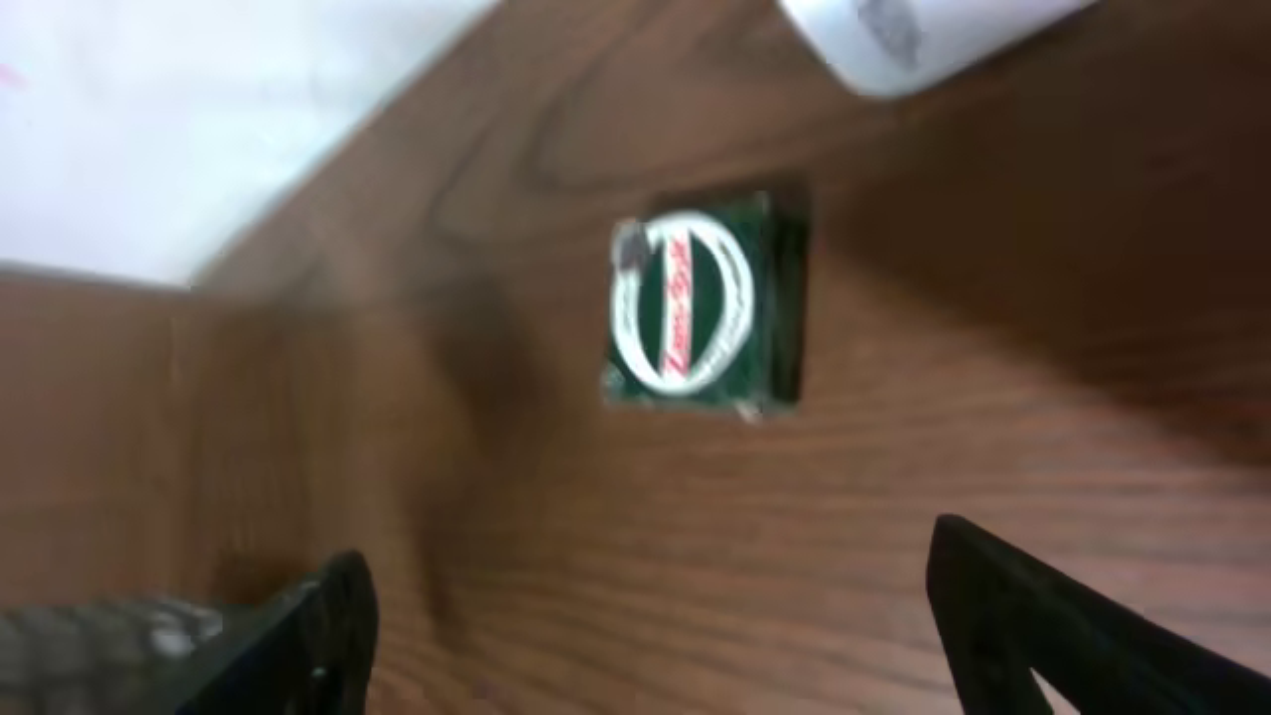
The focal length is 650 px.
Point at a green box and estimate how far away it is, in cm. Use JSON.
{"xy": [707, 294], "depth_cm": 19.7}
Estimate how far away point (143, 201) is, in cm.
52.1
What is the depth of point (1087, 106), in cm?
15.7
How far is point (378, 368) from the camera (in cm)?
38.3
